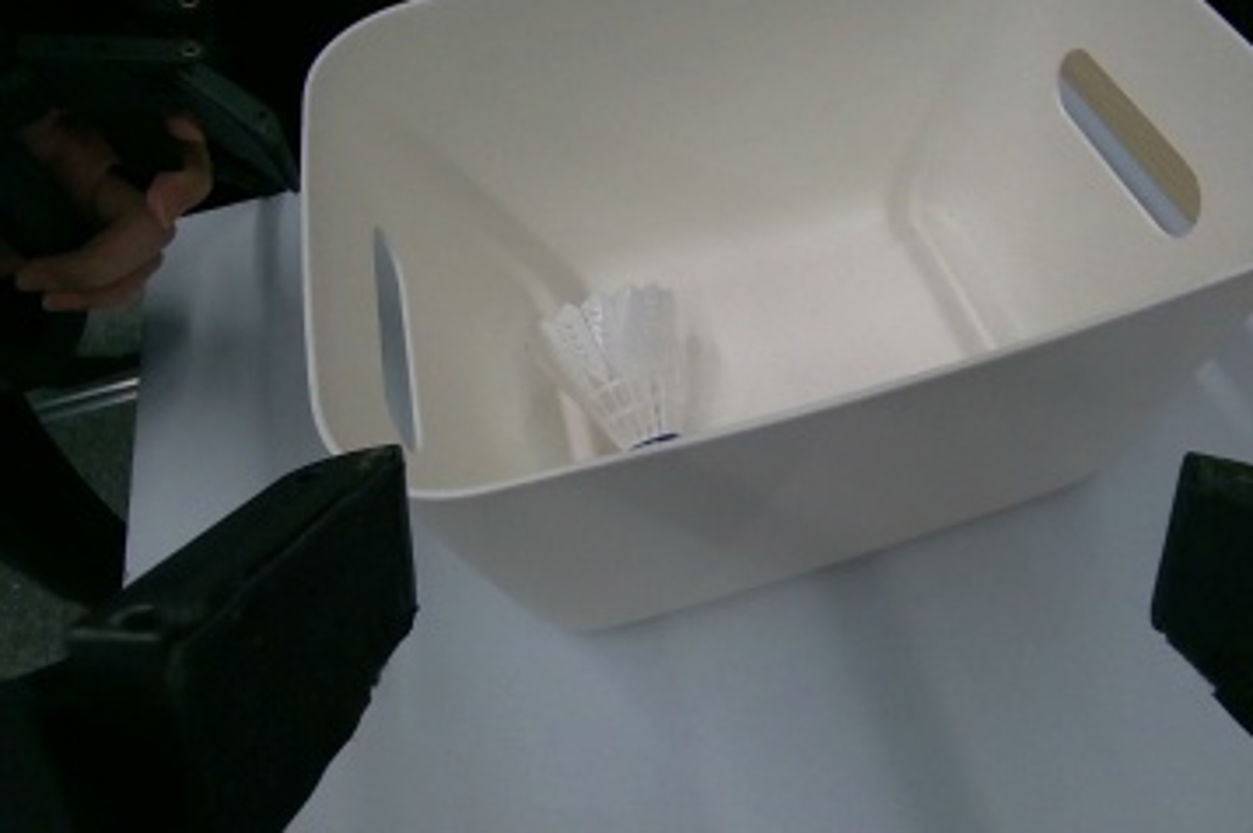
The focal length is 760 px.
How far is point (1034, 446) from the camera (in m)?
0.23
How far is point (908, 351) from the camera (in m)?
0.33
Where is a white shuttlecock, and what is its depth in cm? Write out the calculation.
Pixel: (610, 334)
Opposite edges: (557, 378), (682, 359)
Apparent size = √((682 - 557)² + (378 - 359)²) = 126 px
True size ≈ 5.0 cm
Distance from the camera = focal length × true size / apparent size = 760 × 5.0 / 126 = 30.2 cm
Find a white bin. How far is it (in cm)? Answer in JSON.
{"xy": [967, 197], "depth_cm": 34.7}
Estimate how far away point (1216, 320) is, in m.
0.19
